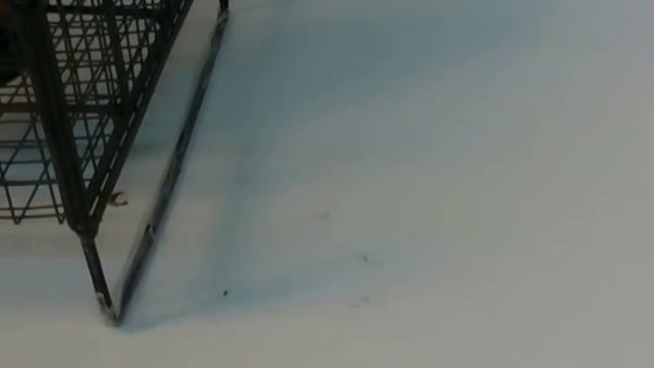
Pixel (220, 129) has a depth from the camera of 46.6cm.
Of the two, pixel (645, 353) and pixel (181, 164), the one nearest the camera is pixel (645, 353).
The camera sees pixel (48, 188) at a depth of 43.7cm.
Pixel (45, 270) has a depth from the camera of 39.7cm.
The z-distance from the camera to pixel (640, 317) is 35.2cm.
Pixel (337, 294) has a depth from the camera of 37.5cm.
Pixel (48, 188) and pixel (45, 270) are 5.0cm apart.
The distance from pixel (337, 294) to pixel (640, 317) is 10.4cm.
